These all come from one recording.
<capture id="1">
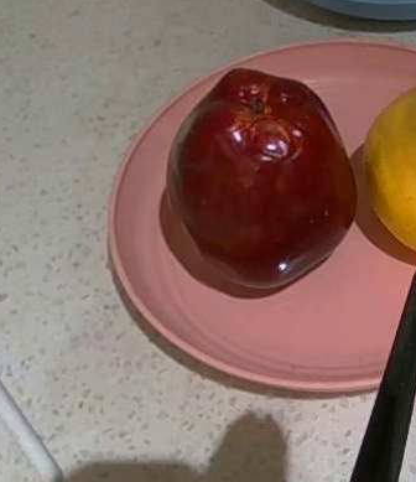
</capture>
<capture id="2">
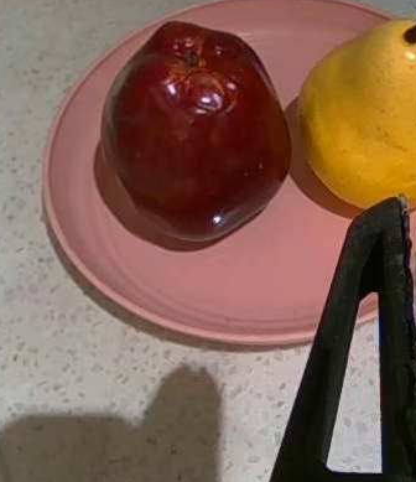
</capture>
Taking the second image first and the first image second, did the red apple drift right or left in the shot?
Right
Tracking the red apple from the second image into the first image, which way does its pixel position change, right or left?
Right
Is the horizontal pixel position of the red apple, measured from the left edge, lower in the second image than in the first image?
Yes
